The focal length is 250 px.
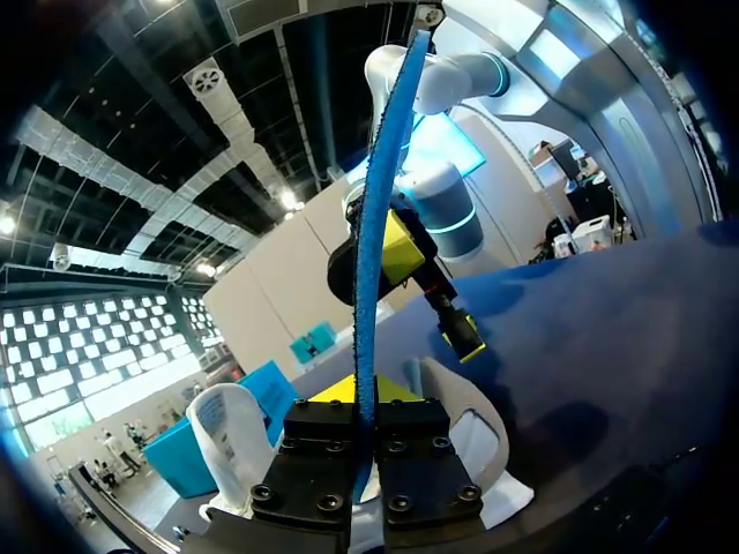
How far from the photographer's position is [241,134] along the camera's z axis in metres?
3.56

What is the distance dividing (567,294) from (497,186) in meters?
2.44

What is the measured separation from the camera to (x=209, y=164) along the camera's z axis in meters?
3.62

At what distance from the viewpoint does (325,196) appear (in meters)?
2.18

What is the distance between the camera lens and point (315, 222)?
86.55 inches

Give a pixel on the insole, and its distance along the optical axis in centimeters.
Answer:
(377, 231), 6.7 centimeters

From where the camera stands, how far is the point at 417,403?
0.275 feet

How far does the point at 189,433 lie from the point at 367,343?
42.2 centimetres

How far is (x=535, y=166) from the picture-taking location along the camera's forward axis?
209.1 cm

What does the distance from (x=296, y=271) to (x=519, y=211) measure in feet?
7.83

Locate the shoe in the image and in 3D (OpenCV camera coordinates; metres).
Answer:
(230, 427), at (-0.089, 0.094, 0.120)

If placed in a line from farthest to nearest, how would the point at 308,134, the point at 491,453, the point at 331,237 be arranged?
the point at 308,134 → the point at 331,237 → the point at 491,453

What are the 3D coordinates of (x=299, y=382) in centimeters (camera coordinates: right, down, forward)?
(-24.9, 36.7, 82.4)

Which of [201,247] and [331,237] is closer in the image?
[331,237]

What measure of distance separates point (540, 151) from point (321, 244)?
8.606 ft

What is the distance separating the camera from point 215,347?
356.0 cm

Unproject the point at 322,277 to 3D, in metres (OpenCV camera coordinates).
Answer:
(-0.409, -0.049, 2.219)

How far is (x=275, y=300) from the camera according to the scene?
89.63 inches

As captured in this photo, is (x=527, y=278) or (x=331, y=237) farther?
(x=331, y=237)
